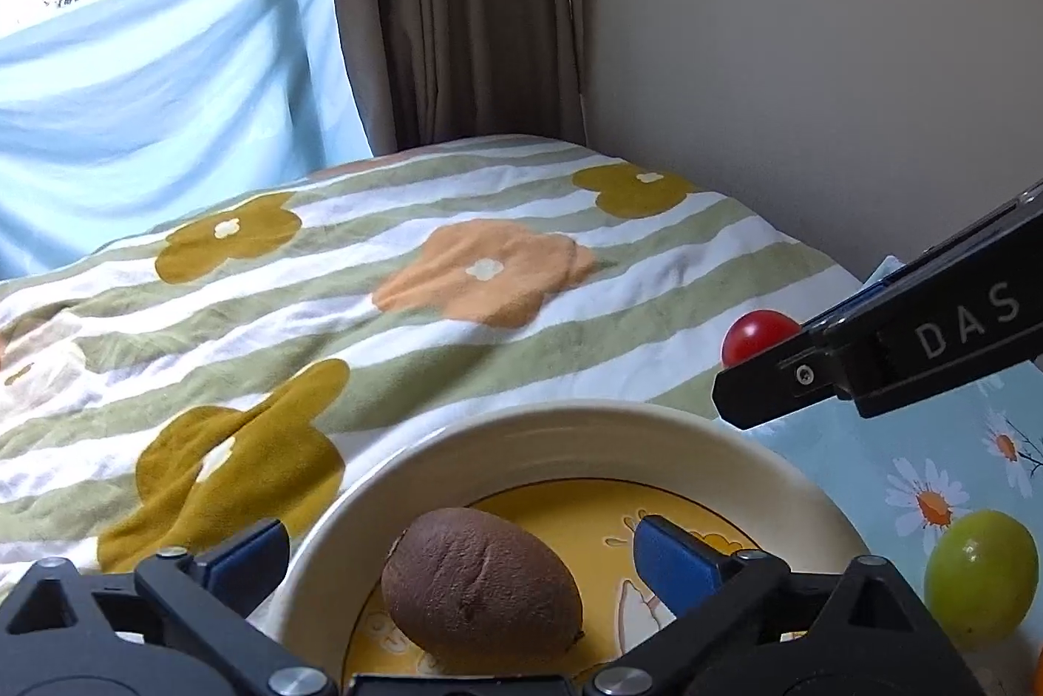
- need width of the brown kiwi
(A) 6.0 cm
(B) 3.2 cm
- (A)
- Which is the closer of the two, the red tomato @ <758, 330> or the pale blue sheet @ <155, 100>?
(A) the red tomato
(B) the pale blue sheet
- (A)
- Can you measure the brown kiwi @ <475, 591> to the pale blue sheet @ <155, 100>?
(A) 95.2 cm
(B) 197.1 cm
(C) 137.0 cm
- (C)
